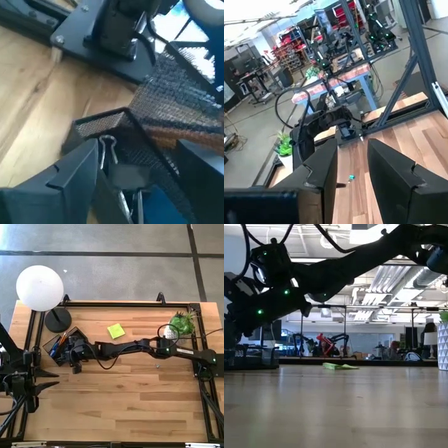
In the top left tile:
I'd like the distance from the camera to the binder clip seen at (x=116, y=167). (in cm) 13.7 centimetres
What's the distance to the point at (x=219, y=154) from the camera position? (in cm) 11.4 centimetres
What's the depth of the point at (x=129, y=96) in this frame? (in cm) 24.4 centimetres
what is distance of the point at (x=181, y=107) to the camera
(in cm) 13.3 centimetres
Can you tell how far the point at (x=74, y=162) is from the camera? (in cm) 7.6 centimetres
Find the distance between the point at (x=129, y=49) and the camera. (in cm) 24.3 centimetres
